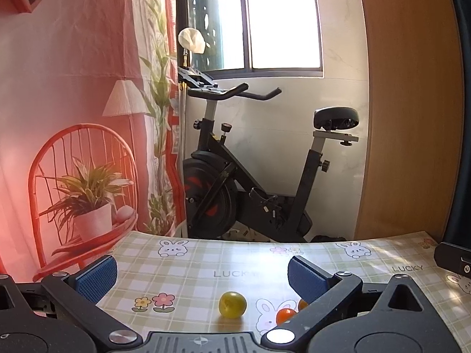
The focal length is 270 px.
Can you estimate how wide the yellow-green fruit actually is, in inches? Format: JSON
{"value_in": 1.8}

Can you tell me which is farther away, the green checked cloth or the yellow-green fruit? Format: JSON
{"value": "green checked cloth"}

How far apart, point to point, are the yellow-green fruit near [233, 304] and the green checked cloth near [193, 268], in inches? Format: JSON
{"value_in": 6.9}

